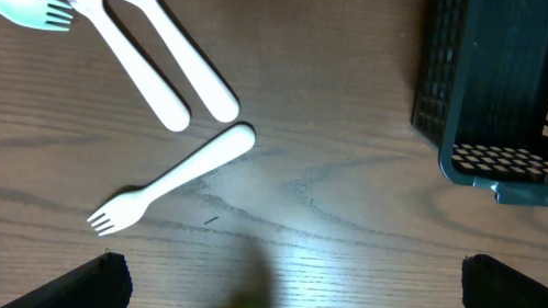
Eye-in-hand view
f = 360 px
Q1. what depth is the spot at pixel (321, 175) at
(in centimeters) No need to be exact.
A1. 30

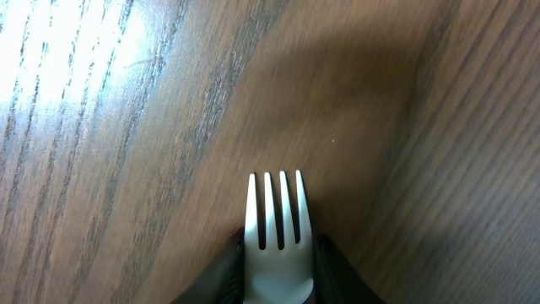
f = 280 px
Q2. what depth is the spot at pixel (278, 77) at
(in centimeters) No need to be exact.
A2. 8

